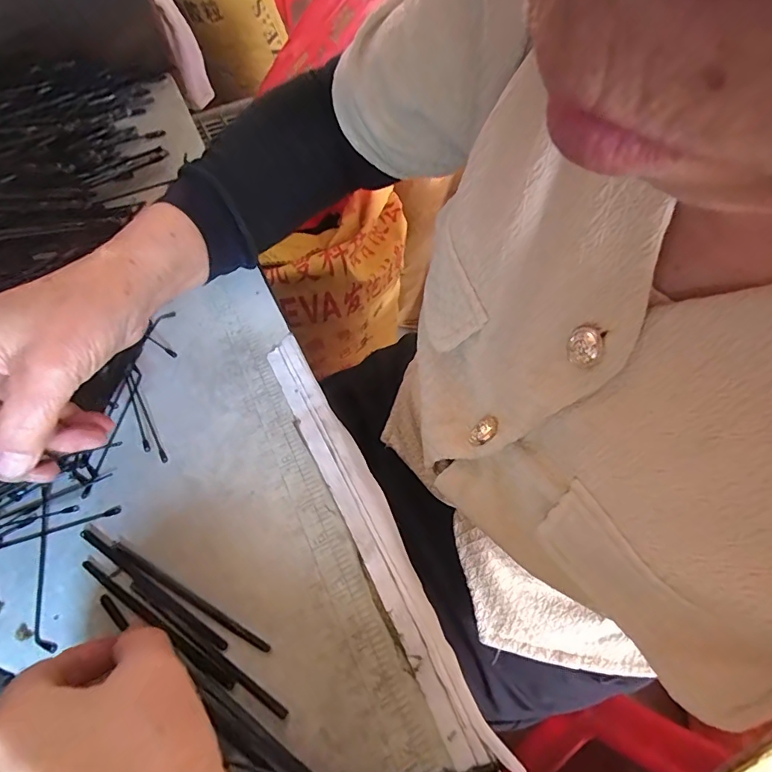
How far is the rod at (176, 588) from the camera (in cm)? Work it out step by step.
Endpoints: (84, 530), (265, 652)
Real size: about 11.0 cm
Size in the image = sqrt((265 - 84)^2 + (652 - 530)^2) = 218 px
Focal length: about 460 px
Depth = focal length * real size / size in the image = 460 * 11.0 / 218 = 23.2 cm
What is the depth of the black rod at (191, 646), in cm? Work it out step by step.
Endpoints: (86, 561), (283, 718)
Real size: about 12.2 cm
Size in the image = sqrt((283 - 86)^2 + (718 - 561)^2) = 252 px
Depth = focal length * real size / size in the image = 460 * 12.2 / 252 = 22.3 cm
